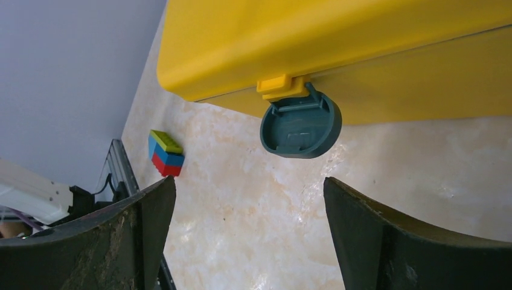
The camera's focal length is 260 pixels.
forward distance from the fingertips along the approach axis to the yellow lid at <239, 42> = 0.030 m
